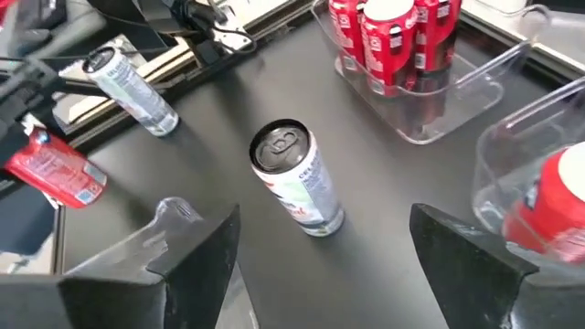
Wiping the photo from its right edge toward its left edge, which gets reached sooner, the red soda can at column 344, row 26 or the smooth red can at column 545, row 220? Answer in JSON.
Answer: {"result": "the smooth red can"}
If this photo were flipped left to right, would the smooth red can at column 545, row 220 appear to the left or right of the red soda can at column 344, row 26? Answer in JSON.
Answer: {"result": "left"}
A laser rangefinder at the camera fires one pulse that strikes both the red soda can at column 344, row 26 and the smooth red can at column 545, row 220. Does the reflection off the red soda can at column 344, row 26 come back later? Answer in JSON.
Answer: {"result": "yes"}
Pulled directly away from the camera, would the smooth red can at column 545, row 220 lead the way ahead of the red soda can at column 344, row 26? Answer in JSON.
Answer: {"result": "no"}
